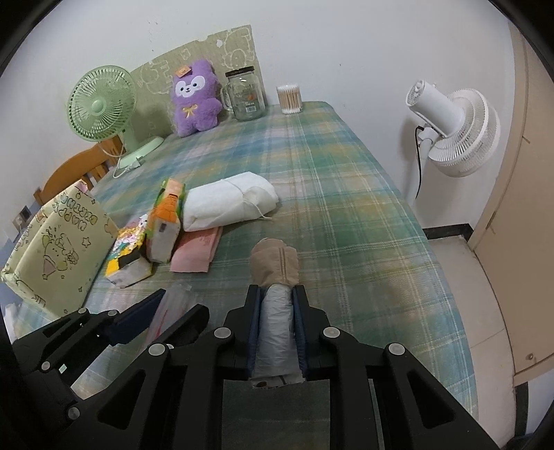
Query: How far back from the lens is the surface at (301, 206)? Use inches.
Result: about 8.0 inches
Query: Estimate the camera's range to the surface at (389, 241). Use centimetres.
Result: about 15.5 centimetres
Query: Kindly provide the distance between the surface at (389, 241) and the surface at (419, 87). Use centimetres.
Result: about 49.8 centimetres
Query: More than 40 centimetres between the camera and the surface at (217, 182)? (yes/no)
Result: no
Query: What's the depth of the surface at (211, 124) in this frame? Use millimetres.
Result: about 490 millimetres
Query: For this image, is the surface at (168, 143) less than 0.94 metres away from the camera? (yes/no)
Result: yes
